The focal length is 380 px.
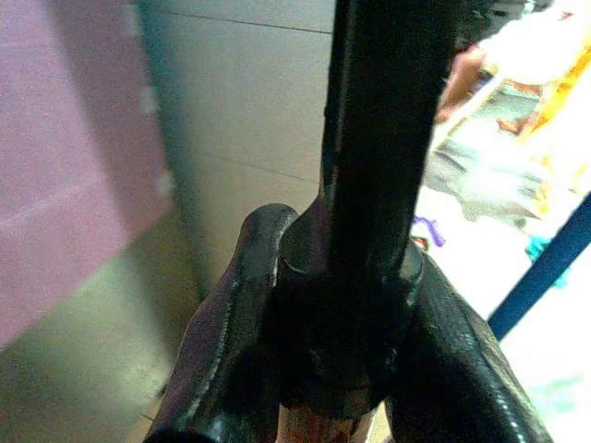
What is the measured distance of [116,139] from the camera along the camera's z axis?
1.521ft

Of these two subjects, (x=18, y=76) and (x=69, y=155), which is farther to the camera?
(x=69, y=155)

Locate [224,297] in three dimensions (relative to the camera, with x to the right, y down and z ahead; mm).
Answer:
(-12, 13, 64)

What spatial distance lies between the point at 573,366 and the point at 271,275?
1160 millimetres

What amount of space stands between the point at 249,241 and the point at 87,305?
1.639 ft

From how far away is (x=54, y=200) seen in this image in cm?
40.1

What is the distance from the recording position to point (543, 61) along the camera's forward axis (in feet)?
3.62

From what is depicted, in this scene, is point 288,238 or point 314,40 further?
point 314,40

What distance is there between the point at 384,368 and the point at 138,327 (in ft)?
2.15

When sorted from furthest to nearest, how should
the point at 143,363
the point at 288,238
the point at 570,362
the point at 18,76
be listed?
the point at 570,362 → the point at 143,363 → the point at 18,76 → the point at 288,238

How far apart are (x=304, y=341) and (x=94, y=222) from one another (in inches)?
18.42

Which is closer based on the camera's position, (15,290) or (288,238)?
(288,238)

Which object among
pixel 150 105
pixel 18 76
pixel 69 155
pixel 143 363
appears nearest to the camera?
pixel 18 76

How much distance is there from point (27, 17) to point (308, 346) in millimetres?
417

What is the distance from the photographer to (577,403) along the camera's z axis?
33.93 inches

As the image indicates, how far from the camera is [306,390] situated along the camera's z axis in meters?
0.07

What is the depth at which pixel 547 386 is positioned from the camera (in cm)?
88.9

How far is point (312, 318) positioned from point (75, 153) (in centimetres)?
43.7

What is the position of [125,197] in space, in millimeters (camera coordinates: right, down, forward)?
(-229, -28, 501)

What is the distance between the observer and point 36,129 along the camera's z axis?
366 mm

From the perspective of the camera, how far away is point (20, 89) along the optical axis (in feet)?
1.13

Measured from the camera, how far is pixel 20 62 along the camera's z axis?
0.34m

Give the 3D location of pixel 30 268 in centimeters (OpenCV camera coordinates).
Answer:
(-27.8, 5.1, 39.3)
